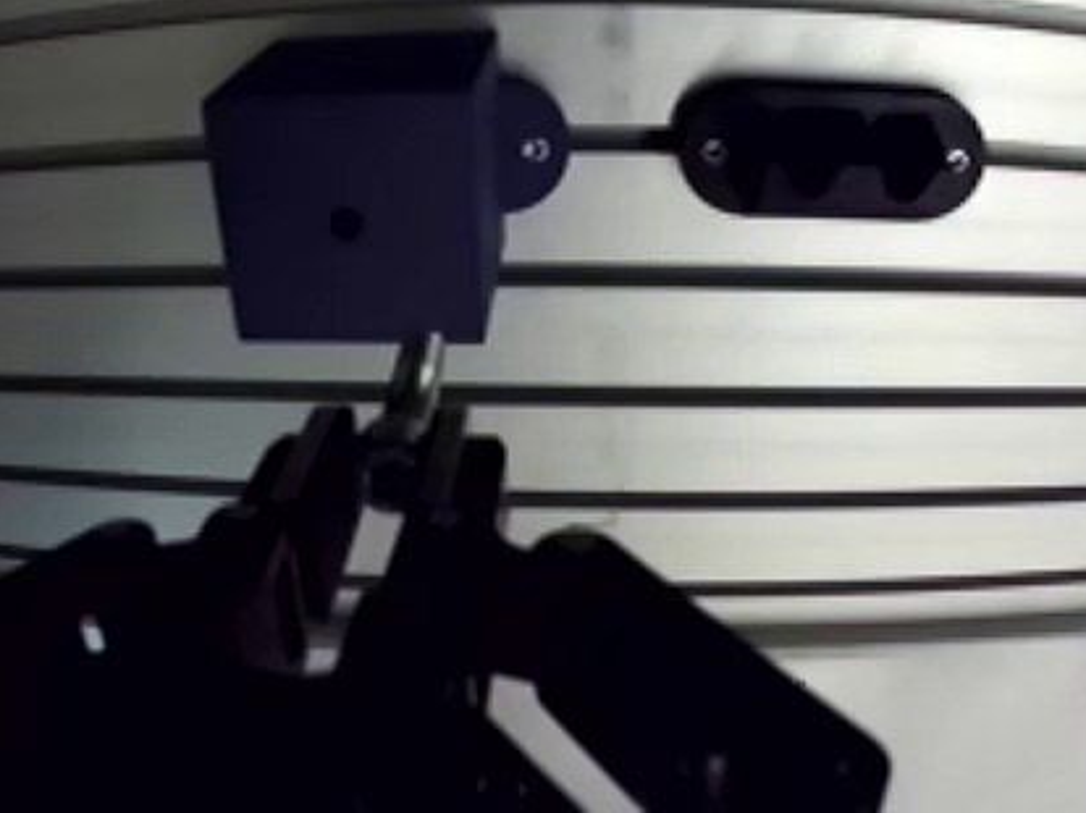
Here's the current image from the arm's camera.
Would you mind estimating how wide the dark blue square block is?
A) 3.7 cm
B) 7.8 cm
B

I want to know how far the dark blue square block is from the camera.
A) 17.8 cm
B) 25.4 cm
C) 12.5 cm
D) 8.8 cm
B

